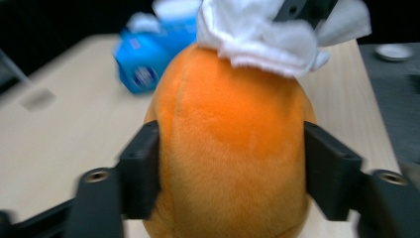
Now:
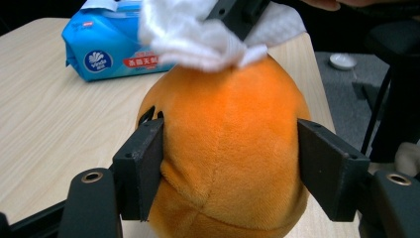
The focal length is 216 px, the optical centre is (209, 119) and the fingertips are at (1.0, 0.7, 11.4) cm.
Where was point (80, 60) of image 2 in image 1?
[128, 76]
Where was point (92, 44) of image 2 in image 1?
[138, 61]
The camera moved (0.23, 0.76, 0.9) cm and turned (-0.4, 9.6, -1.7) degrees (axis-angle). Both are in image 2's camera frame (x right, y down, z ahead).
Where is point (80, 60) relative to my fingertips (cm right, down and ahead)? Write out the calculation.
Same point in image 1: (128, 76)
Lens distortion: small
Without the rotation = (128, 76) rotated by (0.4, -9.6, 1.7) degrees = (85, 68)
Disparity in y = 68 - 60 = 8 px, too small to triangulate
Depth by eye: about 27.7 cm
Right of the camera: about -16.8 cm
Down from the camera: about -7.5 cm
Offset = (right, down, depth) - fingertips = (-16.8, -7.5, 27.7) - (1.0, 0.7, 11.4) = (-17.8, -8.2, 16.3) cm
Would the fingertips close on that exact spot? no
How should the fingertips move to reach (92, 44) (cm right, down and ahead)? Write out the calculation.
Same point in image 1: (138, 61)
Lens distortion: small
Without the rotation = (138, 61) rotated by (0.4, -9.6, 1.7) degrees = (97, 52)
Disparity in y = 52 - 44 = 8 px, too small to triangulate
Depth by eye: about 26.8 cm
Right of the camera: about -14.7 cm
Down from the camera: about -9.4 cm
Offset = (right, down, depth) - fingertips = (-14.7, -9.4, 26.8) - (1.0, 0.7, 11.4) = (-15.7, -10.1, 15.4) cm
Would the fingertips close on that exact spot? no
